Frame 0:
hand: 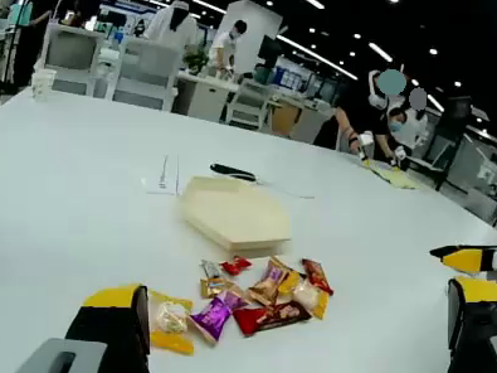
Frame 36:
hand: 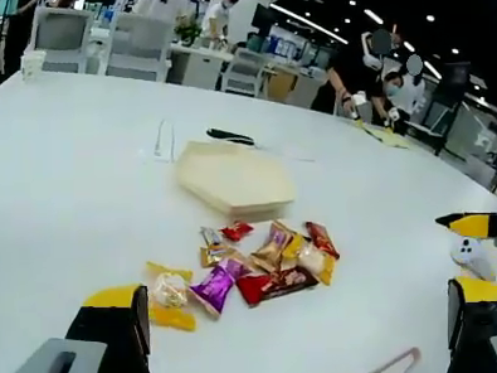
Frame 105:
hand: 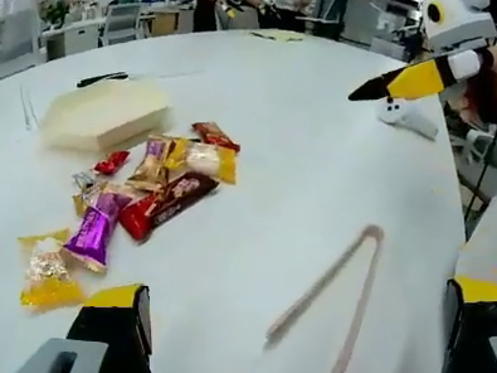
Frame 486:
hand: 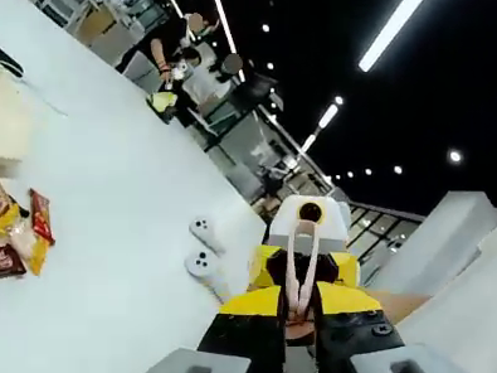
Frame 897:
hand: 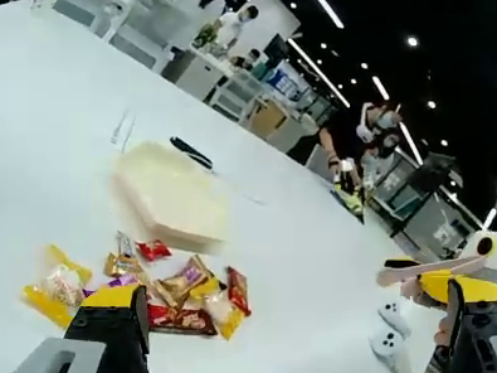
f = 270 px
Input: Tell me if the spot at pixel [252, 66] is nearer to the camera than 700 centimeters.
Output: Yes
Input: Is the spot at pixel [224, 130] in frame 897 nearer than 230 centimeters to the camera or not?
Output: Yes
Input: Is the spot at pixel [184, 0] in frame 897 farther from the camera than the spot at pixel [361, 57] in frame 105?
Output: Yes
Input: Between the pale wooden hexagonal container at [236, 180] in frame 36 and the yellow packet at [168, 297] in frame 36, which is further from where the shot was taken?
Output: pale wooden hexagonal container
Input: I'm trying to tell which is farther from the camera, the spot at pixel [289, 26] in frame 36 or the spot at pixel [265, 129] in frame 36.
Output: spot at pixel [289, 26] in frame 36
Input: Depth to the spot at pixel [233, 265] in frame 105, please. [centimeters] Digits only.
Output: 20
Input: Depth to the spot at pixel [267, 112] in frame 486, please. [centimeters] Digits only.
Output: 587
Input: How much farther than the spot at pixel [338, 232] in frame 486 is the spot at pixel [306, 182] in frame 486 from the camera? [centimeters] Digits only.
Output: 549
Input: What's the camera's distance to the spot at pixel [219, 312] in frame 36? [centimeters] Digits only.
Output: 24
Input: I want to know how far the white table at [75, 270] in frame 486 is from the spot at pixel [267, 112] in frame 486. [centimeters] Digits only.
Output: 590
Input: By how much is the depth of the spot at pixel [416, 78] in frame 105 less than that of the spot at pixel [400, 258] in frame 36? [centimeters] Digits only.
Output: 23
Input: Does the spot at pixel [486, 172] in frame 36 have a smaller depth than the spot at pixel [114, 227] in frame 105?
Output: No
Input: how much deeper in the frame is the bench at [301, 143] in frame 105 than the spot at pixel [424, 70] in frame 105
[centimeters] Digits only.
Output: 18
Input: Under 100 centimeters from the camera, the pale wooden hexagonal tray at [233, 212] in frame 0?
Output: Yes
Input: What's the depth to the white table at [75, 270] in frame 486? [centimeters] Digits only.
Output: 28
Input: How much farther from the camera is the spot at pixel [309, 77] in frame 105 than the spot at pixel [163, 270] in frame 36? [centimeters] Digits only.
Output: 39
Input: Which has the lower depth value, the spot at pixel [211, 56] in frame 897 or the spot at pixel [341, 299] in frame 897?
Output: spot at pixel [341, 299] in frame 897
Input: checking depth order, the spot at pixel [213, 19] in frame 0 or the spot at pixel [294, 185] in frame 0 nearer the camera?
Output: spot at pixel [294, 185] in frame 0
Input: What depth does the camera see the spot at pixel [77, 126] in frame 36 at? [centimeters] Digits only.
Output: 47
